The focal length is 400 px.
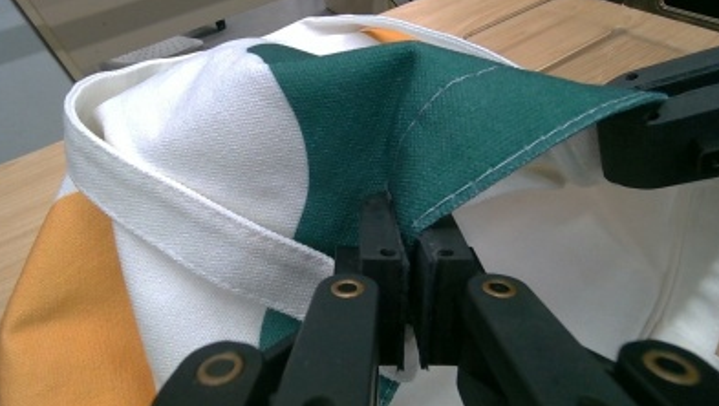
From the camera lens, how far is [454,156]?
0.325ft

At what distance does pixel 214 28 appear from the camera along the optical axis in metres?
2.056

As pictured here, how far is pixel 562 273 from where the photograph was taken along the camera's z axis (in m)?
0.250

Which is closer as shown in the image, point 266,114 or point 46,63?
point 266,114

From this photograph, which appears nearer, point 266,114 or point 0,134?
point 266,114

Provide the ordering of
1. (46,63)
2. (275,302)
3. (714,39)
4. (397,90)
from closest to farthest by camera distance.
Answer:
(275,302)
(397,90)
(714,39)
(46,63)

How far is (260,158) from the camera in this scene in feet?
0.338

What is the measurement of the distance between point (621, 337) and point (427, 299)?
0.212m

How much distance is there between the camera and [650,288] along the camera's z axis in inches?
9.33

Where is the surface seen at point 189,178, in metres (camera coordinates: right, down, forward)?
(-0.044, -0.006, 0.103)

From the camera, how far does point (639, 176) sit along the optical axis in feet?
0.318

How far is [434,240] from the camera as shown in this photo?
8.5 cm

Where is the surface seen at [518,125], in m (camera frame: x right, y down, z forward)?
(0.038, -0.019, 0.096)

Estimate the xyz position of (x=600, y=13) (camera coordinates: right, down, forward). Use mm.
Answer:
(306, -240, 499)

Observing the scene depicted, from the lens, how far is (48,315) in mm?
143

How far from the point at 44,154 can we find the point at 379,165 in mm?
474

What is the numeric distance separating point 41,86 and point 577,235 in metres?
1.483

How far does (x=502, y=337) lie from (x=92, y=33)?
59.96 inches

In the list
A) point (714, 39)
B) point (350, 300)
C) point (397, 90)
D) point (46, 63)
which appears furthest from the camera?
point (46, 63)

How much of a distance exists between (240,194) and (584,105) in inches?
3.42

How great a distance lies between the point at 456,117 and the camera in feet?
0.350

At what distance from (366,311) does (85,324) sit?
0.433ft

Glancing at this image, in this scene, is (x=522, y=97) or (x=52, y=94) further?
(x=52, y=94)
